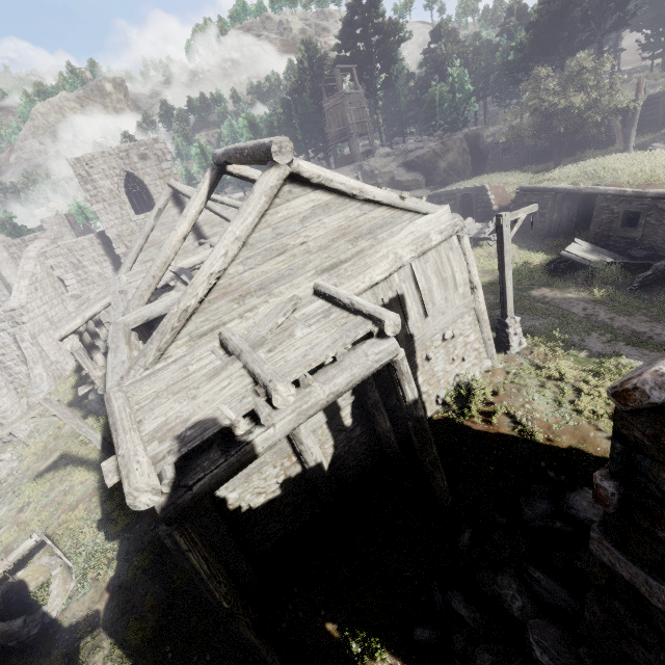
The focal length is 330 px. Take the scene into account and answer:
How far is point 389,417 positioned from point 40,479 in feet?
51.7

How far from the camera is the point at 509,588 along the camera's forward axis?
19.7 ft

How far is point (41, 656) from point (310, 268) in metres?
12.7

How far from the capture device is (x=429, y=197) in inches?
1031

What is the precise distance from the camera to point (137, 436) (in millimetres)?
5016

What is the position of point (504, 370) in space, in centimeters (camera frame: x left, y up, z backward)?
(-580, -128, -1121)

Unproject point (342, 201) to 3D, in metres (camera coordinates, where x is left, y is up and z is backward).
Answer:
(-0.22, 2.87, -7.27)

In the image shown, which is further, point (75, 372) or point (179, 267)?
point (75, 372)

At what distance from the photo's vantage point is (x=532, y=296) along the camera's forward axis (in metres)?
14.5

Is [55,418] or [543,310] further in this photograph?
[543,310]

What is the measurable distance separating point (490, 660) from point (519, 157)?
117 ft

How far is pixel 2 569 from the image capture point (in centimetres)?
923

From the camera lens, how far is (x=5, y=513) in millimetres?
13492

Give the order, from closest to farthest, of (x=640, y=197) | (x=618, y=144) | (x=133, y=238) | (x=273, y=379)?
(x=273, y=379), (x=640, y=197), (x=133, y=238), (x=618, y=144)

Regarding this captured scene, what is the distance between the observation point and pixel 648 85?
3719 cm

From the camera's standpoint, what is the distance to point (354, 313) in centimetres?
638

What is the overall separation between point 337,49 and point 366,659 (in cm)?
4974

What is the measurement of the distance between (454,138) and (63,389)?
34683 millimetres

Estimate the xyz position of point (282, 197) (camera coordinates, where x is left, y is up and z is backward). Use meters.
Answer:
(0.98, 2.63, -6.49)

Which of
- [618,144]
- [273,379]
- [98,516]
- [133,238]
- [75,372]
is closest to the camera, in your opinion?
[273,379]

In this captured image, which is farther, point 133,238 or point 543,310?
point 133,238

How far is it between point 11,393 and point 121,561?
1321cm

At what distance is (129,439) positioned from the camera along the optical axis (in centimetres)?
492
